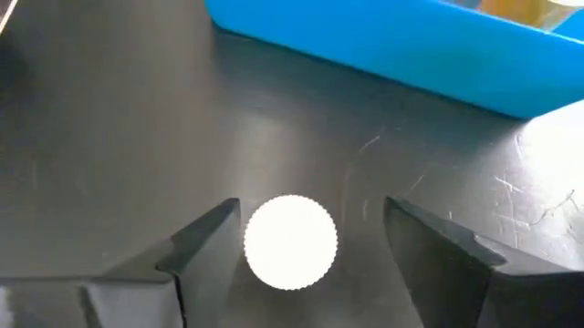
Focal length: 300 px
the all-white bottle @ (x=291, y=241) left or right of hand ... Left.
